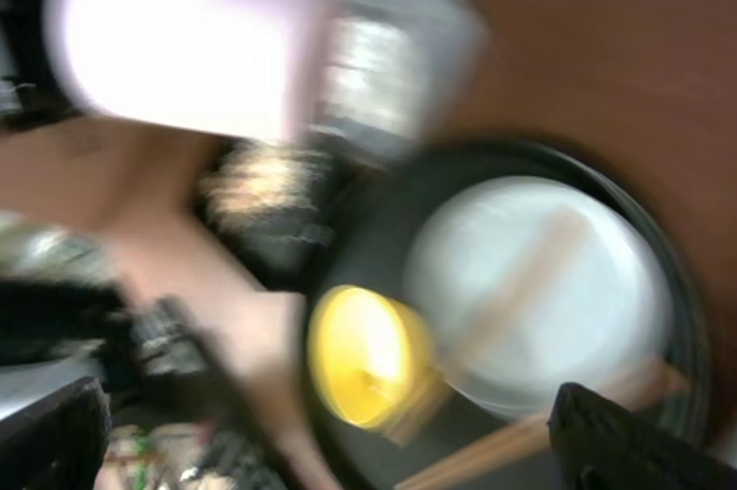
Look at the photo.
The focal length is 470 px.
- Is the chopstick at (565,234) positioned less than 70 centimeters from the arm's fingertips? Yes or no?
- yes
- Is the white plate at (587,330) positioned less than 13 centimeters from the arm's fingertips? Yes or no?
- no
